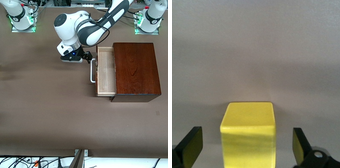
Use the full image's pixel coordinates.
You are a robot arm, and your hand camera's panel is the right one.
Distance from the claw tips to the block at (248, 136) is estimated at 0.01m.
